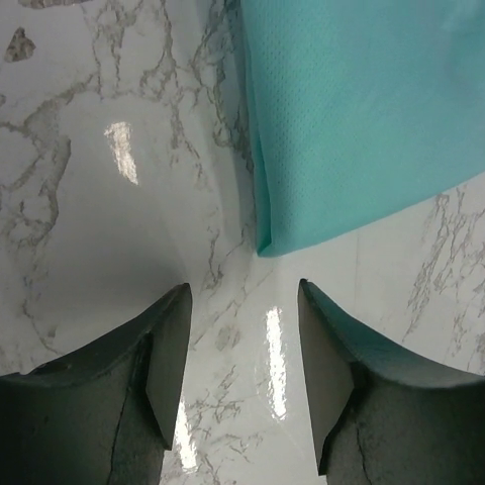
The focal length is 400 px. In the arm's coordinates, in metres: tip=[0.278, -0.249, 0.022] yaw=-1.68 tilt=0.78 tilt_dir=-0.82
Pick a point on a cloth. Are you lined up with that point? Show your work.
Cloth: at (385, 101)
Spot straight below the gripper: (223, 280)
Offset right in the picture ≈ 0.054 m
Offset up in the picture ≈ 0.068 m
Picture right, in the arm's axes = (cos(yaw), sin(yaw)) = (cos(-1.68), sin(-1.68)) = (-0.109, -0.994)
Picture up, in the arm's axes = (-sin(yaw), cos(yaw)) = (0.994, -0.109)
Move = offset right * picture right + offset up * picture up = 0.054 * (-0.109, -0.994) + 0.068 * (0.994, -0.109) = (0.062, -0.061) m
Target = tip + move = (0.278, -0.249) + (0.062, -0.061) = (0.340, -0.310) m
Distance to move = sqrt(0.062^2 + (-0.061)^2) = 0.087 m
Lined up (within 0.02 m)? 0.087 >= 0.02, so no
